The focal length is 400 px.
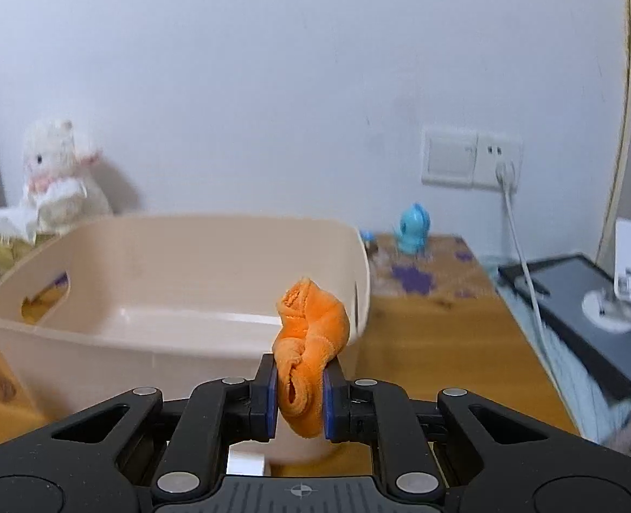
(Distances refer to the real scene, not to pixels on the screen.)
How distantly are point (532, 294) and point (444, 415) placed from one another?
0.499 meters

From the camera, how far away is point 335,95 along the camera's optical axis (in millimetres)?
568

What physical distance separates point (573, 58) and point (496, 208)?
0.304 metres

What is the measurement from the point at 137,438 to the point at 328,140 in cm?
57.3

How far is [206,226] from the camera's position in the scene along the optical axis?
0.391m

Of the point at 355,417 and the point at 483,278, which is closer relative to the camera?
the point at 355,417

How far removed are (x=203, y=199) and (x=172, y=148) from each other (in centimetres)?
9.9

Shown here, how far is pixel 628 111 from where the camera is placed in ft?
1.749

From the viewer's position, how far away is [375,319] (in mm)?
437

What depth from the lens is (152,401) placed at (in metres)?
0.082

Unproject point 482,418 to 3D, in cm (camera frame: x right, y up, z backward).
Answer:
(3.8, -3.6, -8.1)

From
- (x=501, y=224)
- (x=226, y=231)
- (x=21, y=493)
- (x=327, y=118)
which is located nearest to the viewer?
(x=21, y=493)

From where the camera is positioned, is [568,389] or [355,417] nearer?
[355,417]

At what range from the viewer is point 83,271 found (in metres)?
0.383

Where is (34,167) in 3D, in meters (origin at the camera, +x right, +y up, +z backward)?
(-0.421, 0.139, -0.496)

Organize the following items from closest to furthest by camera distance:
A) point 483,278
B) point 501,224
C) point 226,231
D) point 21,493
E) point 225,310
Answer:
point 21,493
point 226,231
point 225,310
point 483,278
point 501,224

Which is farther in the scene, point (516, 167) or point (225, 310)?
point (516, 167)

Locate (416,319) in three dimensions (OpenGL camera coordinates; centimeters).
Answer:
(11.2, -6.9, -43.7)

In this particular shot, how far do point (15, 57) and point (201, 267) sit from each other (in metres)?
0.569

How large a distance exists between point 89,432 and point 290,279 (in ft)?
1.096

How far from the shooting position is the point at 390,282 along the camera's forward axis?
51.0 cm

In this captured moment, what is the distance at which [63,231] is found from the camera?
0.517m

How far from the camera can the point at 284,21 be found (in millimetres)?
520
